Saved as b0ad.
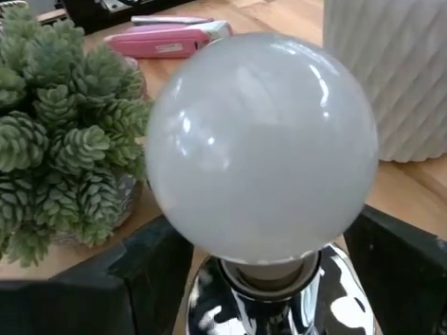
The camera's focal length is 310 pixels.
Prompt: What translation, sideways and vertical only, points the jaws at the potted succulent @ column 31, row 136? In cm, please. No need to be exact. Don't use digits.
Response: ten centimetres to the left, two centimetres up

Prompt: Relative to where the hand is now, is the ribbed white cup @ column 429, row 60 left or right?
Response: right

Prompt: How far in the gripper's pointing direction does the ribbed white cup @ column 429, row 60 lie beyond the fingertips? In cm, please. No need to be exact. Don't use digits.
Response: eight centimetres

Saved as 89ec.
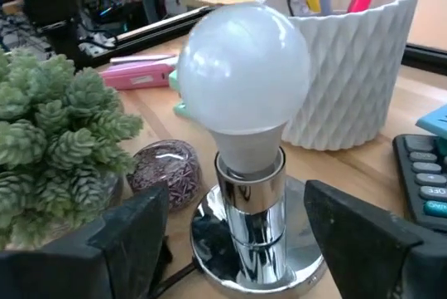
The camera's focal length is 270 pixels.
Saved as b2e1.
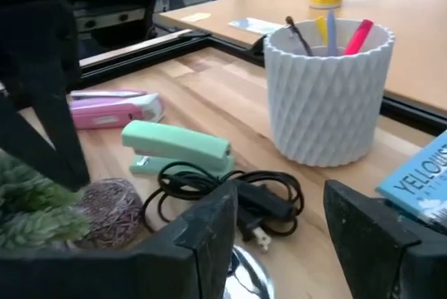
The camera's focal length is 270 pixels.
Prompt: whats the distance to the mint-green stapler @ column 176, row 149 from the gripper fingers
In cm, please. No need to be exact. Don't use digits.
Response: nineteen centimetres

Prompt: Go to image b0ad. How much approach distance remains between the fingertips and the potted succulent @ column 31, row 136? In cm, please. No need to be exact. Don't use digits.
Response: three centimetres

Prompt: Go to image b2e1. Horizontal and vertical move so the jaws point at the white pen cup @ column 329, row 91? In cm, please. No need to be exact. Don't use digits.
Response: five centimetres to the right, two centimetres up

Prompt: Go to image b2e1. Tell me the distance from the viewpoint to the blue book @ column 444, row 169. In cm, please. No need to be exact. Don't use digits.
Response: twenty-three centimetres

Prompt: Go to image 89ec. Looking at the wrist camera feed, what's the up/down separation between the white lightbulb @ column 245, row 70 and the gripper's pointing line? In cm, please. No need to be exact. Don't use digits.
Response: five centimetres up

